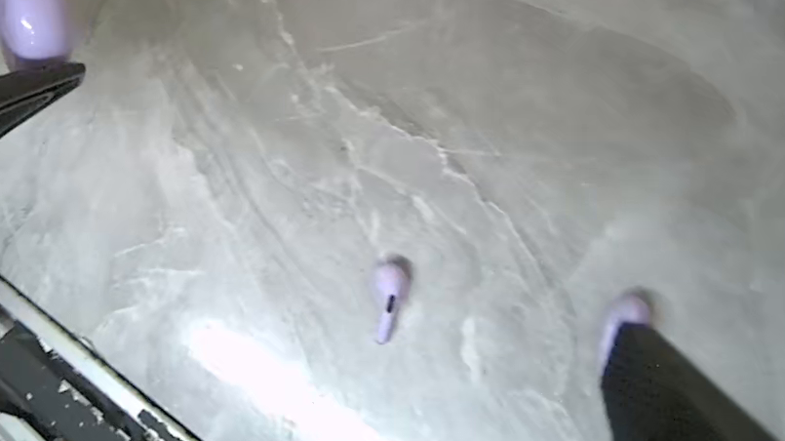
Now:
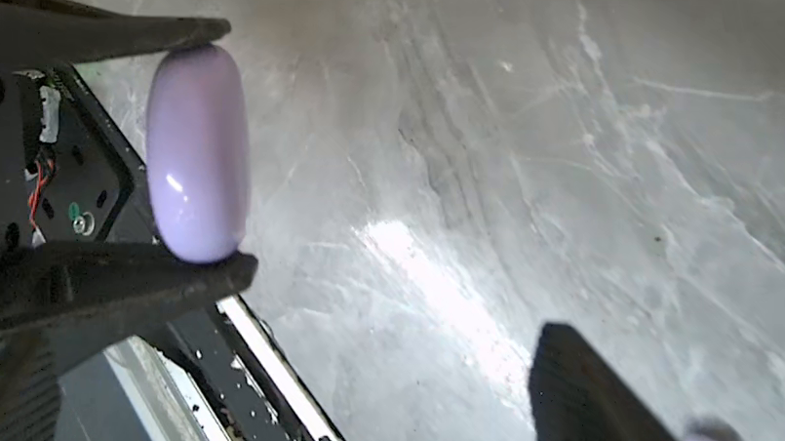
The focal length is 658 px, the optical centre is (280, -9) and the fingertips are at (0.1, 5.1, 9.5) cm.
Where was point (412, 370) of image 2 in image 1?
[201, 320]
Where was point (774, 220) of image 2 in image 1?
[401, 109]
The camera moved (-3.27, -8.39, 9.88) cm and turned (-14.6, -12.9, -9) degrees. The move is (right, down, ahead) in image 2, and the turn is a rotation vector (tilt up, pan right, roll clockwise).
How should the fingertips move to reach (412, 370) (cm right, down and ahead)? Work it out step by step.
In image 1: (201, 320)
Lens distortion: small
Without the rotation = (201, 320) rotated by (14.6, 12.9, 9) degrees = (317, 125)
Shift in y = 125 - 370 = -245 px
Pixels from centre = 125 - (-9) = 134 px
Depth = (focal length * move down - pixels from centre * move ahead) / shift = (658 * (-8.39) - 134 * 9.88) / (-245) = (-5520.62 - 1323.92) / (-245) = -6844.54 / (-245) = 27.9 cm
Right of the camera ≈ 5.6 cm
Down from the camera ≈ 15.0 cm
Offset = (right, down, depth) - fingertips = (5.6, 15.0, 27.9) - (0.1, 5.1, 9.5) = (5.5, 9.9, 18.4) cm
Is that point where the fingertips would close? no
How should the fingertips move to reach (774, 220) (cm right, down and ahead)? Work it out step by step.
In image 1: (401, 109)
Lens distortion: small
Without the rotation = (401, 109) rotated by (14.6, 12.9, 9) degrees = (552, -27)
Shift in y = -27 - 220 = -247 px
Pixels from centre = -27 - (-9) = -18 px
Depth = (focal length * move down - pixels from centre * move ahead) / shift = (658 * (-8.39) - (-18) * 9.88) / (-247) = (-5520.62 - (-177.84)) / (-247) = -5342.78 / (-247) = 21.6 cm
Right of the camera ≈ 16.3 cm
Down from the camera ≈ 7.0 cm
Offset = (right, down, depth) - fingertips = (16.3, 7.0, 21.6) - (0.1, 5.1, 9.5) = (16.2, 1.9, 12.1) cm
Is that point where the fingertips would close? no
